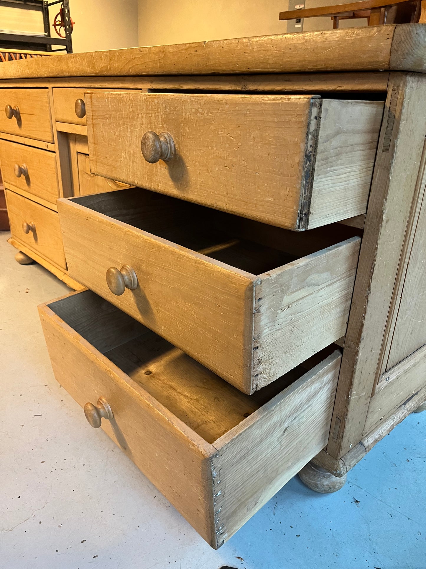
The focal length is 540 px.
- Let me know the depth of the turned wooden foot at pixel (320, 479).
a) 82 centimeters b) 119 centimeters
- b) 119 centimeters
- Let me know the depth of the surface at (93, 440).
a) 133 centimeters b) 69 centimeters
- a) 133 centimeters
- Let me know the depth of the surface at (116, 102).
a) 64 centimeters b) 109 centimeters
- b) 109 centimeters
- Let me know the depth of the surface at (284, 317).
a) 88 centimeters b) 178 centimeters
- a) 88 centimeters
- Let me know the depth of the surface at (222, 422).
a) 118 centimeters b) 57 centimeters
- a) 118 centimeters
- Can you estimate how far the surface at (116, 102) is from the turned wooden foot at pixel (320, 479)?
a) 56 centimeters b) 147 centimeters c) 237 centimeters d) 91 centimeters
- d) 91 centimeters
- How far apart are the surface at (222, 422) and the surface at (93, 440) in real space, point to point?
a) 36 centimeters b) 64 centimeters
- a) 36 centimeters
